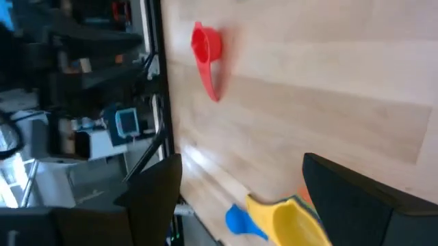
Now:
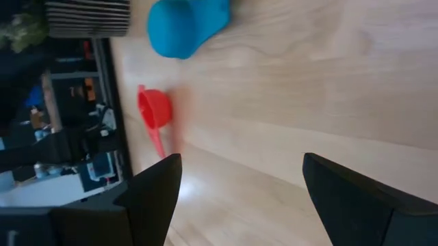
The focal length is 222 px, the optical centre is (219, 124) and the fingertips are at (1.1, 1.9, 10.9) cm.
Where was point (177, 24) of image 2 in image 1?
out of view
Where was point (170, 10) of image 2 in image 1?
out of view
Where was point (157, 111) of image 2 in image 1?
[212, 45]
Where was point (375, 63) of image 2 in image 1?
out of view
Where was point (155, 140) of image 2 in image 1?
[206, 73]
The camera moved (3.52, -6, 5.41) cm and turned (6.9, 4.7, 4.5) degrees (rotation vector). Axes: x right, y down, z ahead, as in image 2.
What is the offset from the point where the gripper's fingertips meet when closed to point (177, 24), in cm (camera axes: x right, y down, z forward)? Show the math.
In image 1: out of view, so can't triangulate
Estimated depth ≈ 22.3 cm
Right of the camera = (x - centre x) * depth / focal length = (177 - 219) * 22.3 / 222 = -4.2 cm
Down from the camera = (y - centre y) * depth / focal length = (24 - 124) * 22.3 / 222 = -10.0 cm
Offset = (right, down, depth) - fingertips = (-4.2, -10.0, 22.3) - (1.1, 1.9, 10.9) = (-5.3, -11.9, 11.4) cm
Would closing now pinch that exact spot? no
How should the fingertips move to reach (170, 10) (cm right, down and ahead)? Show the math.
In image 1: out of view, so can't triangulate
Estimated depth ≈ 22.2 cm
Right of the camera = (x - centre x) * depth / focal length = (170 - 219) * 22.2 / 222 = -4.9 cm
Down from the camera = (y - centre y) * depth / focal length = (10 - 124) * 22.2 / 222 = -11.4 cm
Offset = (right, down, depth) - fingertips = (-4.9, -11.4, 22.2) - (1.1, 1.9, 10.9) = (-6.0, -13.3, 11.3) cm
Would closing now pinch that exact spot? no
